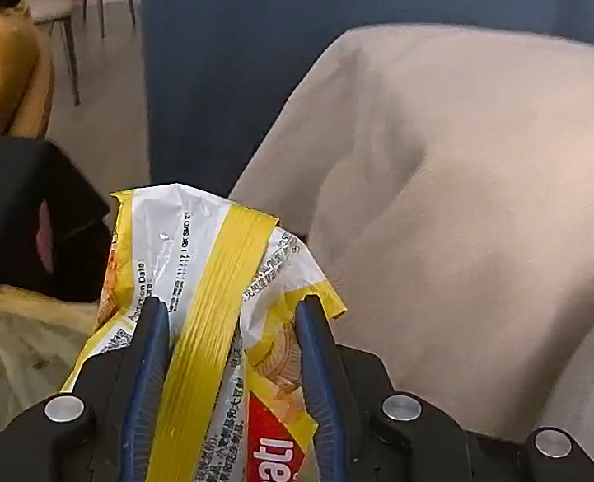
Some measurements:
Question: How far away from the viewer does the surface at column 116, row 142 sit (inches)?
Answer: Roughly 69 in.

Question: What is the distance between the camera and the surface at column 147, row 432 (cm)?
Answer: Close to 9 cm.

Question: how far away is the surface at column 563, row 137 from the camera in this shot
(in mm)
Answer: It's 177 mm away.

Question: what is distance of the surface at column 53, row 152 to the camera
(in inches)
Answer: About 20 in.

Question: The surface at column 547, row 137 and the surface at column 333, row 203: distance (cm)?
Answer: The distance is about 14 cm.

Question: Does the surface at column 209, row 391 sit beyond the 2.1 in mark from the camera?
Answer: Yes.

